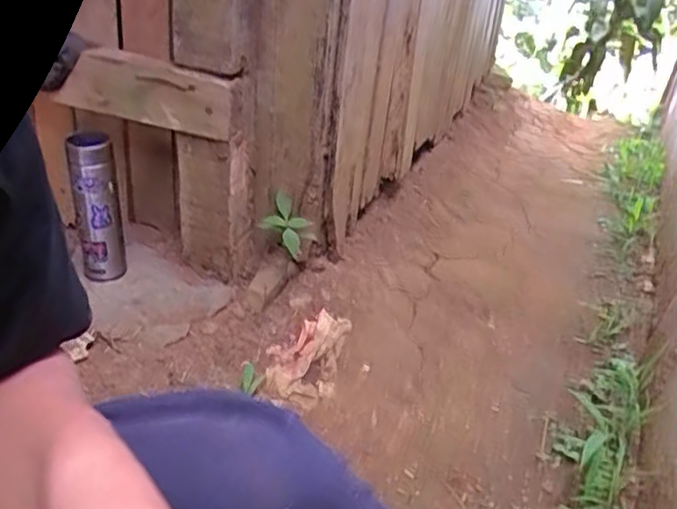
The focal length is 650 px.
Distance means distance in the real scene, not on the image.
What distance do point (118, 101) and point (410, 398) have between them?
0.65 m

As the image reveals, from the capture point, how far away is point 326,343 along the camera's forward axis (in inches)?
42.37

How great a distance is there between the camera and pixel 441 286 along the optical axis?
4.332ft

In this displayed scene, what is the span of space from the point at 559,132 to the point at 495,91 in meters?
0.33

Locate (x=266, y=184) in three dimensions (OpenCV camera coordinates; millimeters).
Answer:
(-120, -116, 1085)

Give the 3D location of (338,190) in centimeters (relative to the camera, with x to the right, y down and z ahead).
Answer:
(0.1, -11.4, 116.6)

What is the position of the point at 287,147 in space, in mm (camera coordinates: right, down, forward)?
(-85, -177, 1086)

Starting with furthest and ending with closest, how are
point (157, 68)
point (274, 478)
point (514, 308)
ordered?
1. point (514, 308)
2. point (157, 68)
3. point (274, 478)

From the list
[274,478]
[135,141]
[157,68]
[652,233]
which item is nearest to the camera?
[274,478]

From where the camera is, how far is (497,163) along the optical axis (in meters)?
2.24

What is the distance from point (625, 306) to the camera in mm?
1340

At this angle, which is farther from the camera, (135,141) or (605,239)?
(605,239)

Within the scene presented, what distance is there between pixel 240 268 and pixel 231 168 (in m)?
0.20

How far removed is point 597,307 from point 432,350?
42.3 centimetres

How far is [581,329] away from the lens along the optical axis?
1300 mm

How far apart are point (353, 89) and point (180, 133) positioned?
0.29 m

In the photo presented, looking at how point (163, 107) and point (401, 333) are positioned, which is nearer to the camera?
point (163, 107)

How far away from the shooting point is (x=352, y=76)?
1.07 metres

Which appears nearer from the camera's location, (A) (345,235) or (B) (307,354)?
(B) (307,354)

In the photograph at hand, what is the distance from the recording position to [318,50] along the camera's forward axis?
0.98 m

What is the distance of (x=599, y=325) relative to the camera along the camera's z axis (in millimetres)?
1309

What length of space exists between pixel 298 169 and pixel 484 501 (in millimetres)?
590

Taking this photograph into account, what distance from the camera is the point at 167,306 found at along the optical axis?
1063mm
